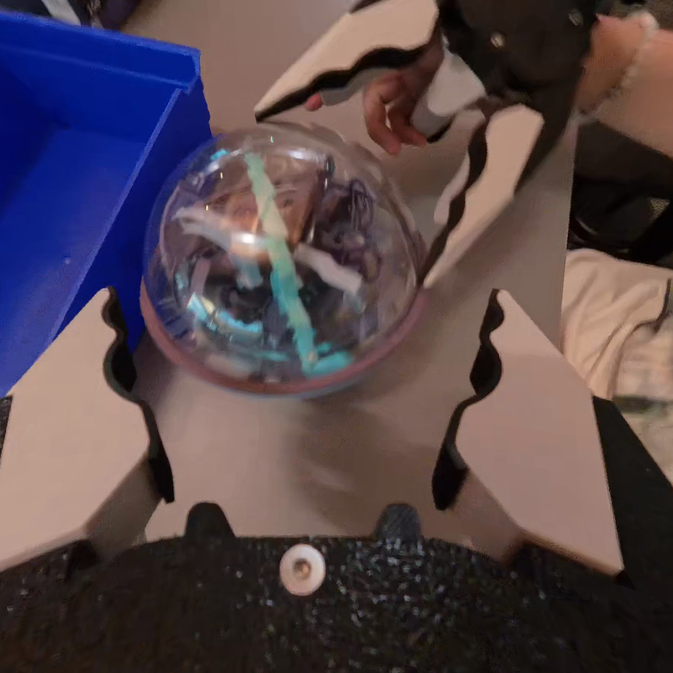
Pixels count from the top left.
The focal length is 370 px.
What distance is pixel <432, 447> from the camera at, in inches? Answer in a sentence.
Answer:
The distance from the camera to pixel <432, 447> is 10.9 inches.
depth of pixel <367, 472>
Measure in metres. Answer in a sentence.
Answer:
From the lens, pixel <367, 472> is about 0.270 metres away.
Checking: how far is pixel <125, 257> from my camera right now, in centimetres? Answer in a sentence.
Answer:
The distance from the camera to pixel <125, 257> is 23.0 centimetres.
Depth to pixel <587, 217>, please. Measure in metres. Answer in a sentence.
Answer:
Measured from the camera, pixel <587, 217> is 1.090 metres away.
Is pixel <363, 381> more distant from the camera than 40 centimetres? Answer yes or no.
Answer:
No
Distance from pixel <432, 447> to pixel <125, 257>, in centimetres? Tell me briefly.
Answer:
Straight-line distance, pixel <125, 257> to pixel <432, 447>: 24.8 centimetres.
